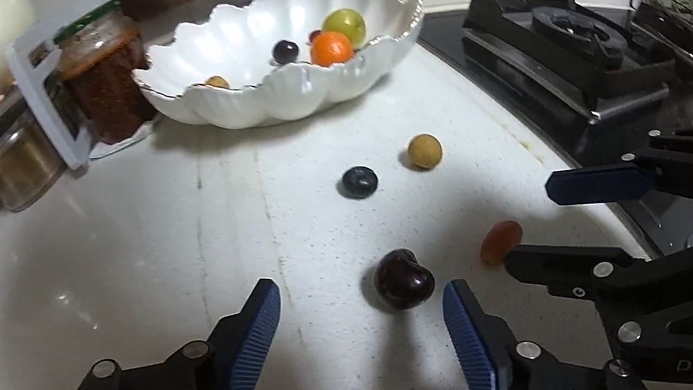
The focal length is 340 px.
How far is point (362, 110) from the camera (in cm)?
27.4
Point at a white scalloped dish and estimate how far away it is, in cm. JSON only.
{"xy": [233, 46], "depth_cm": 36.2}
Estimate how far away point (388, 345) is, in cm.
14.7
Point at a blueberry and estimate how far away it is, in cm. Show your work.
Pixel: (360, 181)
Edges: (341, 182), (377, 182)
Size in the image = 377 - 341 = 36 px
Real size ≈ 2.2 cm
Depth = focal length · real size / size in the image = 340 · 2.2 / 36 = 20.8 cm
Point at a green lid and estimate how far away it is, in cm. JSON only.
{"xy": [112, 7], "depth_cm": 22.2}
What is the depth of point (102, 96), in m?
0.25
